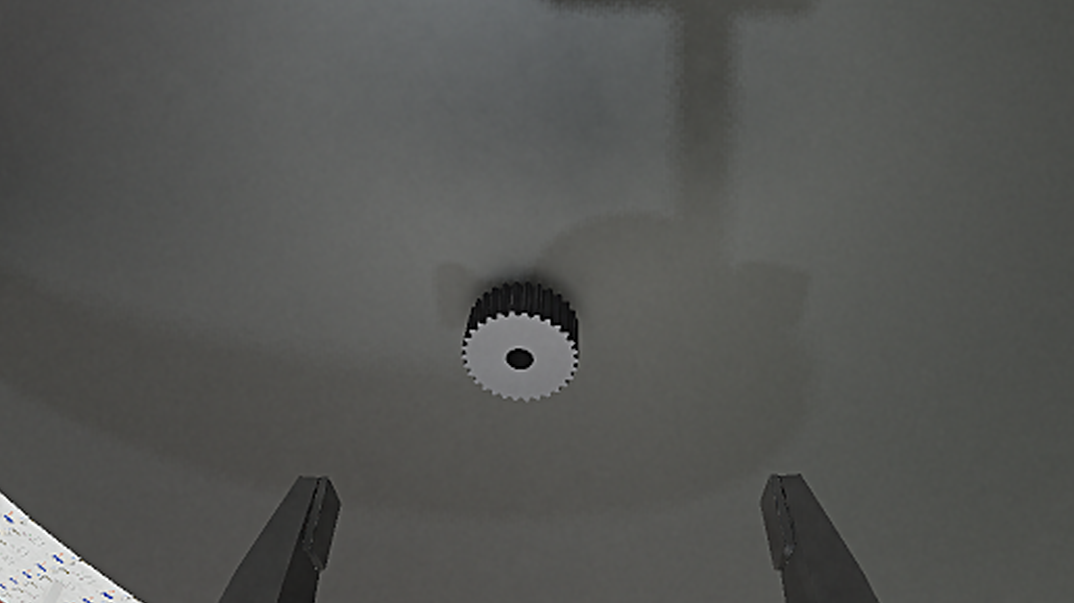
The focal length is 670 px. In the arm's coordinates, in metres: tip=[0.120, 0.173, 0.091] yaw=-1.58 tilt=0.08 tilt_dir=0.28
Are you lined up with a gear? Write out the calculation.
Gear: pixel (528, 328)
Going straight down, the gripper lands at: (561, 241)
Gap right in the image ≈ -0.009 m
Gap up in the image ≈ -0.018 m
Image right, in the arm's axes = (cos(yaw), sin(yaw)) = (cos(-1.58), sin(-1.58)) = (-0.009, -1.000)
Image up, in the arm's axes = (-sin(yaw), cos(yaw)) = (1.000, -0.009)
Move = gap right × image right + gap up × image up = -0.009 × (-0.009, -1.000) + (-0.018) × (1.000, -0.009) = (-0.018, 0.009) m
Target = tip + move = (0.120, 0.173) + (-0.018, 0.009) = (0.102, 0.182) m
Distance to move = √((-0.018)² + 0.009²) = 0.02012 m
Lined up (within 0.02 m)? 0.02012 ≥ 0.02, so no
